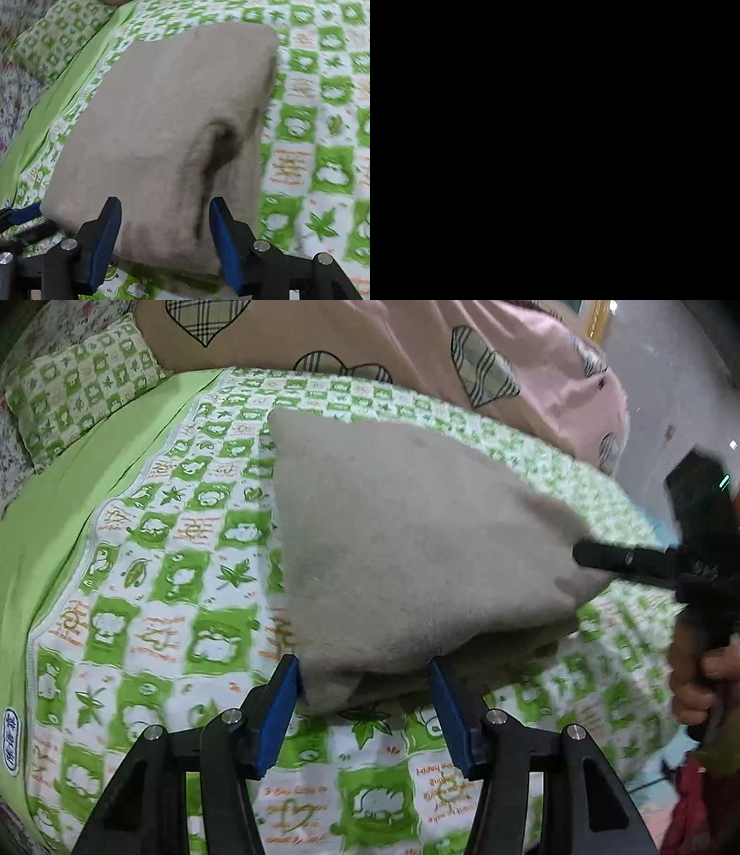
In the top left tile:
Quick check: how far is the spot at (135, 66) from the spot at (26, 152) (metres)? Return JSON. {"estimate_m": 0.308}
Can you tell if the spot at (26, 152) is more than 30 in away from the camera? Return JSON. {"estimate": false}
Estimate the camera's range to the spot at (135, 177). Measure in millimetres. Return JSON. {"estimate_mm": 170}
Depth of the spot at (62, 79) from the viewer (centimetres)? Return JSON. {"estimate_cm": 53.5}
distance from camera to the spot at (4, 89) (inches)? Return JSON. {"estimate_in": 18.9}
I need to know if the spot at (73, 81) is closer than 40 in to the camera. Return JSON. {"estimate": true}
